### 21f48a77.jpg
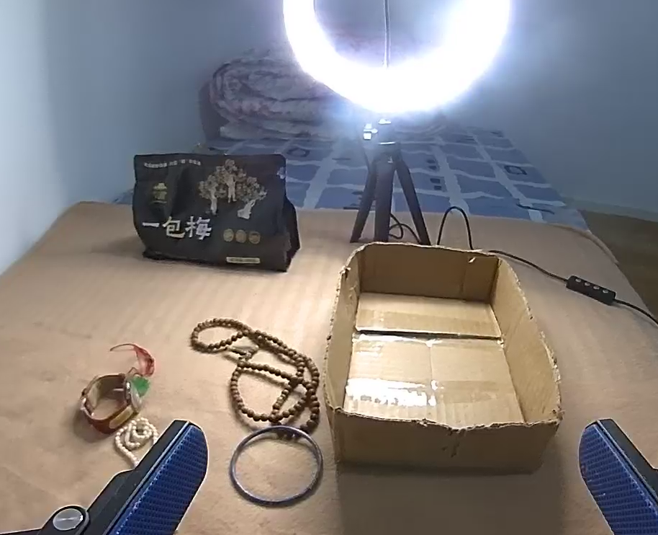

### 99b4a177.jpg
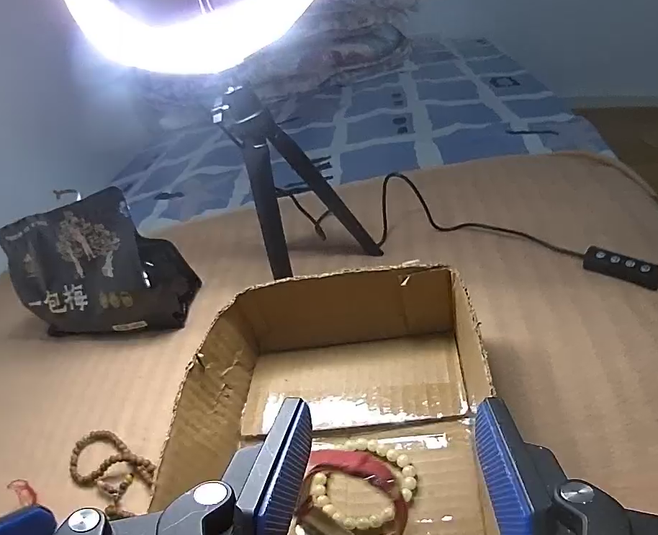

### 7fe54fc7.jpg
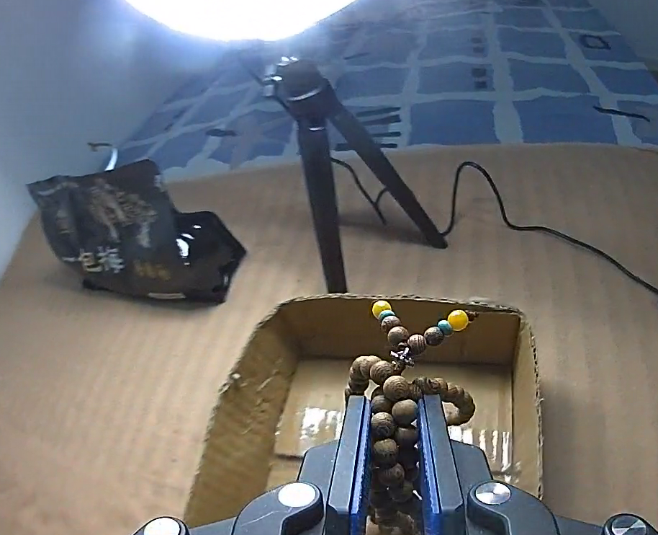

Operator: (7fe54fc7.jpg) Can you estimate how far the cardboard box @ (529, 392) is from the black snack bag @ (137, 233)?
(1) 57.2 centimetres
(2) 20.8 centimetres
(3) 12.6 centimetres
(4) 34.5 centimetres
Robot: 4
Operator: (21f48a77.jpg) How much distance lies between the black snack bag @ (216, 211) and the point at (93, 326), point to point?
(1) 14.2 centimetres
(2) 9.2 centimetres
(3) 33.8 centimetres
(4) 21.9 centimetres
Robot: 4
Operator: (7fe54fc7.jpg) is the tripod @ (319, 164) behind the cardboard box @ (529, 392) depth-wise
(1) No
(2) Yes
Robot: 2
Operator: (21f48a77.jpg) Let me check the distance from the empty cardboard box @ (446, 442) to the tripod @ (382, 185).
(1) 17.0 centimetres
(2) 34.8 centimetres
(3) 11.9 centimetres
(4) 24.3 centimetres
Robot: 2
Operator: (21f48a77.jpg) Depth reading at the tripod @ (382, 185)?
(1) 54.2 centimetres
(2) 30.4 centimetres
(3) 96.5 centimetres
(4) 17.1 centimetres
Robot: 1
